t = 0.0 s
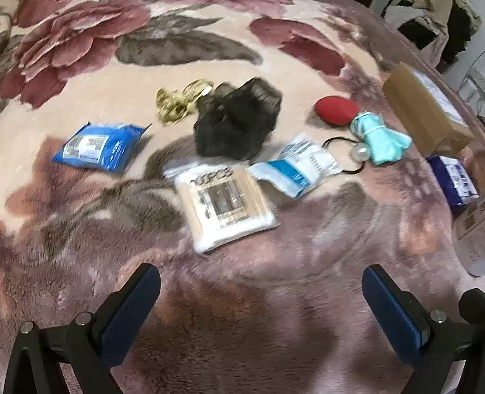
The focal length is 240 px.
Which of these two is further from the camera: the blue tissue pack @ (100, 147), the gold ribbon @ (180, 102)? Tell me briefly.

It's the gold ribbon.

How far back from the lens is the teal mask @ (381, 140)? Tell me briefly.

I'd say 25.4 cm.

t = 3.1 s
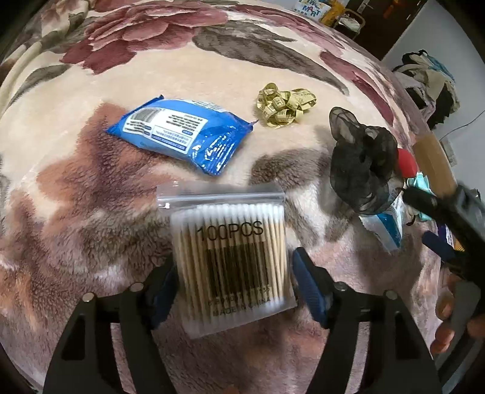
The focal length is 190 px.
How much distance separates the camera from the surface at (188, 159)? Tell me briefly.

Close to 11.4 cm.

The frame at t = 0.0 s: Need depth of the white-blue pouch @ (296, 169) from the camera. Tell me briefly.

The white-blue pouch @ (296, 169) sits about 21.0 cm away.

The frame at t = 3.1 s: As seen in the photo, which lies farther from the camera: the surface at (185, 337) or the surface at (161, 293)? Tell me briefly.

The surface at (185, 337).

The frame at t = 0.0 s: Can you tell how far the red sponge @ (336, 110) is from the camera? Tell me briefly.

Estimated at 27.5 cm.

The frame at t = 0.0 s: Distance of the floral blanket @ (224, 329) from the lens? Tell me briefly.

About 17.7 cm from the camera.

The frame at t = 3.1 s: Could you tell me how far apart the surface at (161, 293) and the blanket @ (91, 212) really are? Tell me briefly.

Just about 9.0 cm.

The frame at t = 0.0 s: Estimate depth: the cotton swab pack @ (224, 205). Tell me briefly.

It's 20.5 cm away.

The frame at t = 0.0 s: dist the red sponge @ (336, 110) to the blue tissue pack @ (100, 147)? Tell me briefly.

~27.2 cm

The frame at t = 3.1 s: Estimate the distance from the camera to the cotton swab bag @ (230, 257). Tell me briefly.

Maybe 9.1 cm.

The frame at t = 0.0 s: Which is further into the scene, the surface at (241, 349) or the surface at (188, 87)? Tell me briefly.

It would be the surface at (188, 87).

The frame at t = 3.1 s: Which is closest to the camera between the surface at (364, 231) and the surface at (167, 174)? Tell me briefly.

That's the surface at (167, 174).

